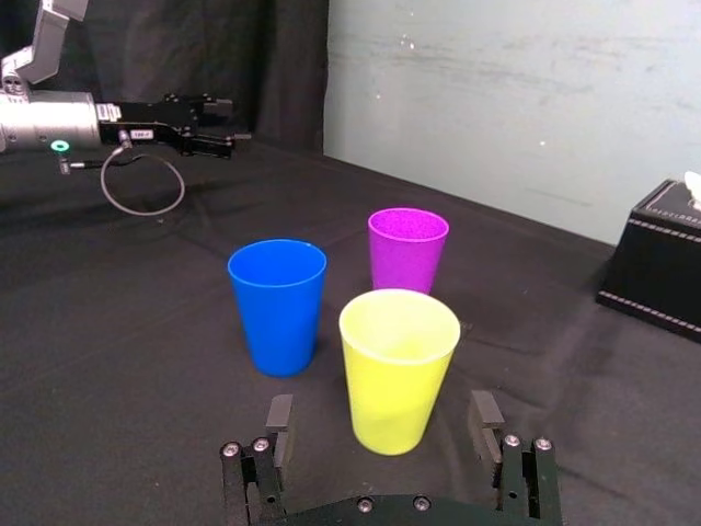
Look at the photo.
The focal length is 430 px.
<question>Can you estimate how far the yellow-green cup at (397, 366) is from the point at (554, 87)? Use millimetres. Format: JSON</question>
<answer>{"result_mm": 709}</answer>
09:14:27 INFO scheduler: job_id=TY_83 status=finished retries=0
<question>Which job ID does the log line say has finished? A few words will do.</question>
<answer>Job ID TY_83</answer>
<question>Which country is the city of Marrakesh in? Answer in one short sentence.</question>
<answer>Marrakesh is in Morocco.</answer>
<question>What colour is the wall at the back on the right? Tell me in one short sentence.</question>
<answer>The wall is a pale bluish grey.</answer>
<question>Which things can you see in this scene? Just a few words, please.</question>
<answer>Three cups, a black box, a robot arm, gripper jaws</answer>
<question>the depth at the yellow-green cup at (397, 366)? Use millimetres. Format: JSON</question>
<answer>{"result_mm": 207}</answer>
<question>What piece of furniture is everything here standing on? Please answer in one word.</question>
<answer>Table</answer>
